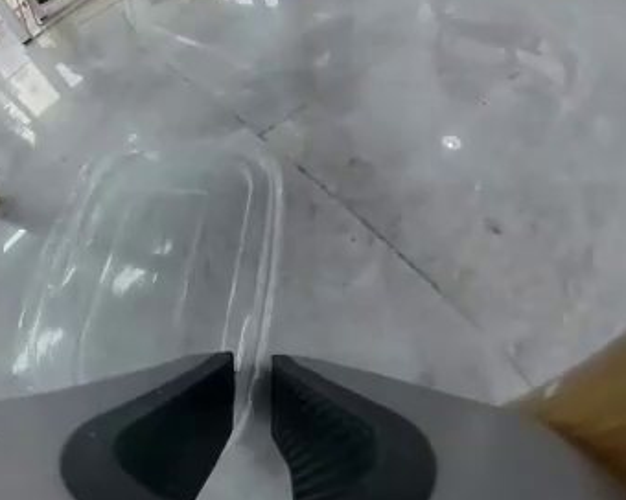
From this vantage point, how far off is pixel (x=365, y=307), in inches? Number only.
Answer: 4.8
From this vantage point, how far off is pixel (x=284, y=276), in inches? Number only.
Answer: 5.1
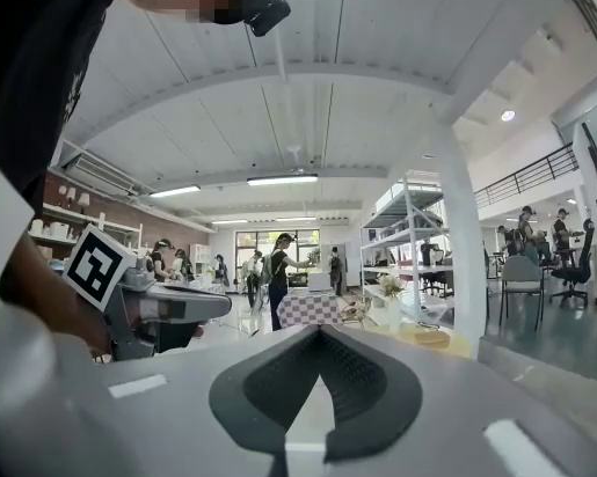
From this vantage point, how far off is pixel (x=354, y=173), in inches? Number only.
Answer: 117.9
From this vantage point, how far off is pixel (x=227, y=161), in inches? Number only.
Answer: 110.3
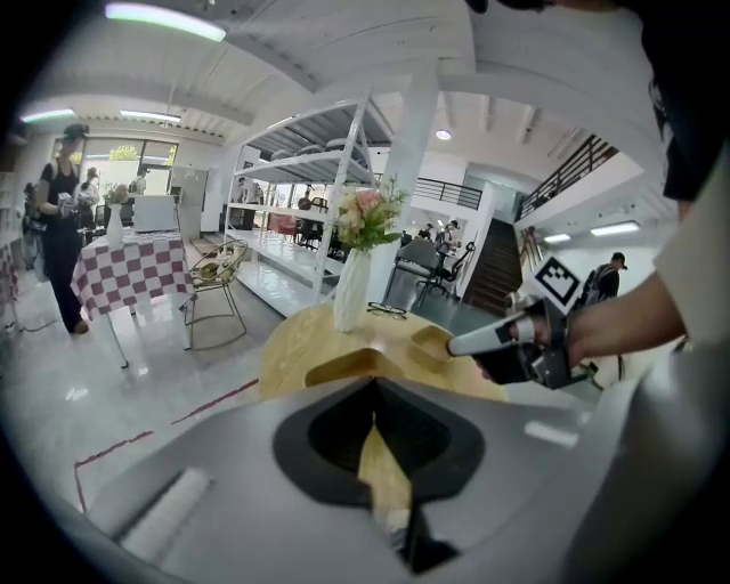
From this vantage point, how far off is pixel (x=429, y=244), in inches? Number only.
Answer: 69.7
From this vantage point, how far off is pixel (x=259, y=307), in inches? Number only.
Answer: 63.9
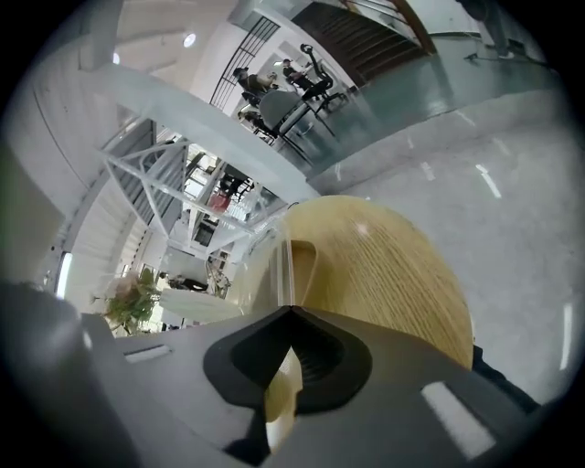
From this vantage point, how far off is pixel (x=358, y=165), in inches? Number only.
Answer: 38.6
From this vantage point, how far off is pixel (x=374, y=215), in inches? Number only.
Answer: 6.9
